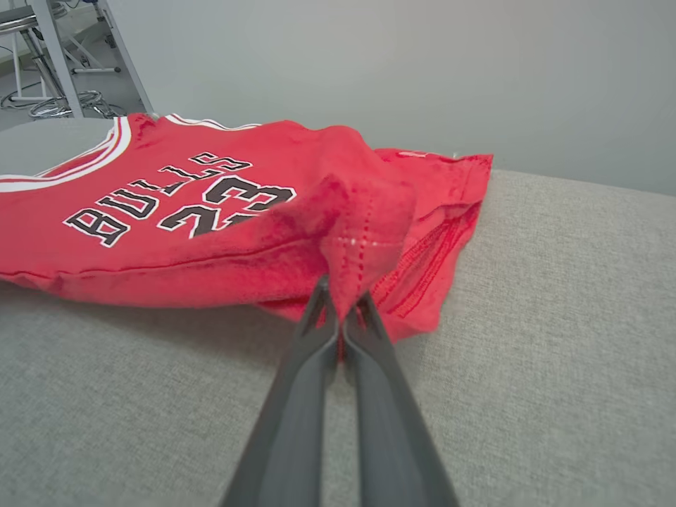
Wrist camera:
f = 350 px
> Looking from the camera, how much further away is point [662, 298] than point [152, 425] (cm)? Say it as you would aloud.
four centimetres
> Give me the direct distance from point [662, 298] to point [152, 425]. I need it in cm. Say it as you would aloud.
twenty-nine centimetres
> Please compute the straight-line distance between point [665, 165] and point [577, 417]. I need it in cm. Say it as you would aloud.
forty-three centimetres
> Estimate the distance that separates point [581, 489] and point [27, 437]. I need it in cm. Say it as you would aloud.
twenty-six centimetres
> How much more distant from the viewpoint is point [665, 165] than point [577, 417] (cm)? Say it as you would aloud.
twenty-six centimetres
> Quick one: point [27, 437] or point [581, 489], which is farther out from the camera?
point [27, 437]
